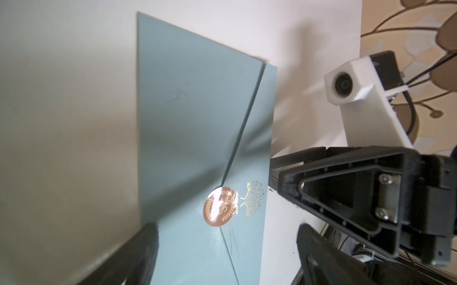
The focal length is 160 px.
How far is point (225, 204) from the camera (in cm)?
12.8
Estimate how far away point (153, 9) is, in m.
0.079
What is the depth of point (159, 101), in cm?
8.6
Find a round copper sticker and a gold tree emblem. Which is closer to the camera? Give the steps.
Round copper sticker: at (221, 206), depth: about 12.5 cm
Gold tree emblem: at (253, 198), depth: about 15.1 cm
Depths: 12.5 < 15.1
Closer to the camera: round copper sticker
